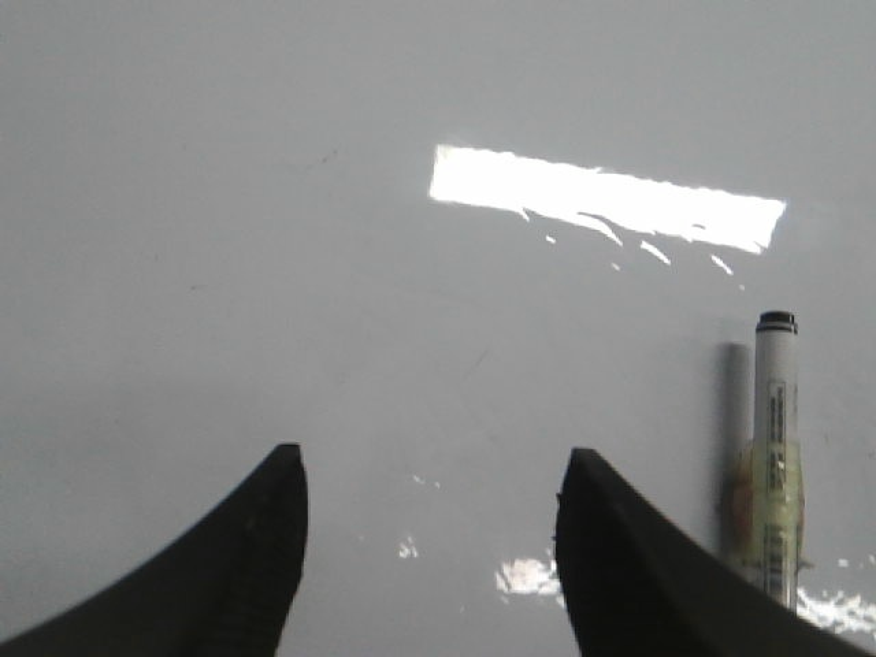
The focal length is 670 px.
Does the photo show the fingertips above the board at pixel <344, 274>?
No
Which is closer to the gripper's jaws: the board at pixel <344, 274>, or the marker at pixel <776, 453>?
The board
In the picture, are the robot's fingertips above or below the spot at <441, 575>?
Above
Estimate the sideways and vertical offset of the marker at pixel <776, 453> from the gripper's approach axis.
Right: 0.128 m, down: 0.071 m
